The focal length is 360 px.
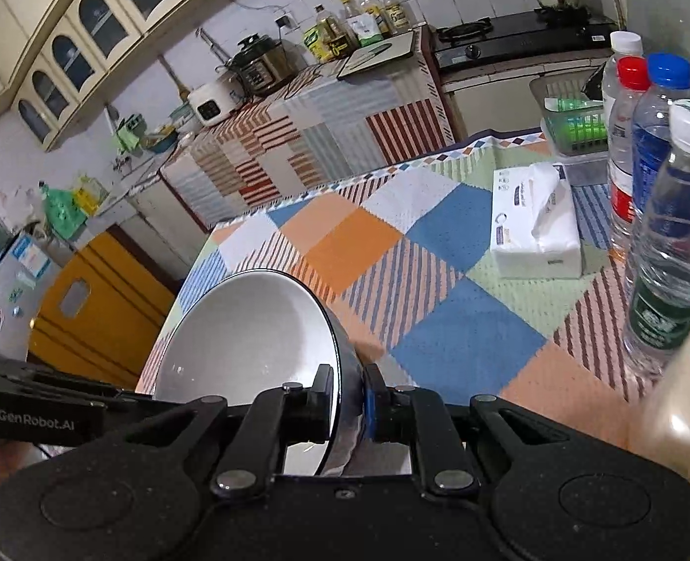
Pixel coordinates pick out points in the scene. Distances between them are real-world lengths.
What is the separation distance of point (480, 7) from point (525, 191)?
137.0 centimetres

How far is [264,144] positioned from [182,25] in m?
0.87

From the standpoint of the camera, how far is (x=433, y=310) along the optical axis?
15.59 inches

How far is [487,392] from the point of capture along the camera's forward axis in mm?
308

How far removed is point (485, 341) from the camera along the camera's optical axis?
1.120 ft

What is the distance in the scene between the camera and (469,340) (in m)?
0.35

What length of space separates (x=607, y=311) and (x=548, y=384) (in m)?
0.10

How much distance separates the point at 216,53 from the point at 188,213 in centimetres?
86.6

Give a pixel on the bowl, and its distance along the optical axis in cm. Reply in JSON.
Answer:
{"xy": [249, 338], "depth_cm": 17.2}

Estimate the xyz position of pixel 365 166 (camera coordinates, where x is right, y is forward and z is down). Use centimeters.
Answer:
(8.5, 144.4, -46.1)

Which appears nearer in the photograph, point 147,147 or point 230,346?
point 230,346

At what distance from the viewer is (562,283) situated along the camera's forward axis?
335 mm

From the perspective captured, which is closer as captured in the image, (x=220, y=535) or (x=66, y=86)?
(x=220, y=535)

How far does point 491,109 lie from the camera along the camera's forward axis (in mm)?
1131

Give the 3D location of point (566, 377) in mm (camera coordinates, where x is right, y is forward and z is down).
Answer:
(197, 276, 85)

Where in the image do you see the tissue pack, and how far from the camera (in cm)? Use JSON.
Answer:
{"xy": [536, 224], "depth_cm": 31.9}

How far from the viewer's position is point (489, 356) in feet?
1.08

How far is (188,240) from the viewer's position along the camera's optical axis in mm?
2022
